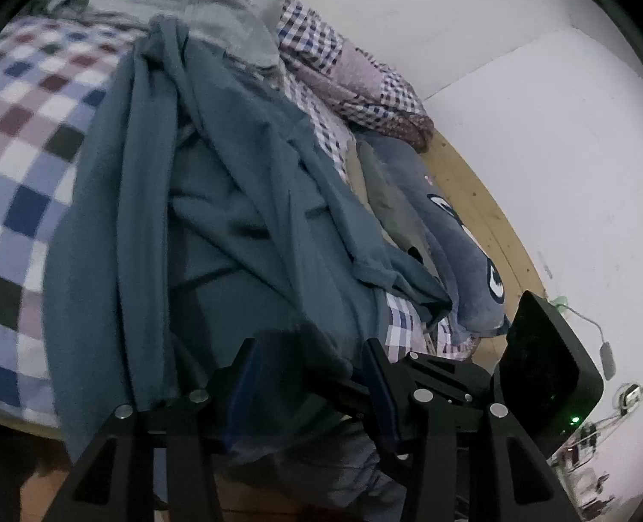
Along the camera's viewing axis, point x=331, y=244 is 0.279 m out.
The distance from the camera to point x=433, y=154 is 1.225 m.
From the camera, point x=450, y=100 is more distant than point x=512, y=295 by 0.477 m.
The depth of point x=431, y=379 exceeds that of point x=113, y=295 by 0.073 m.
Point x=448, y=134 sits 1.249 m from the camera.
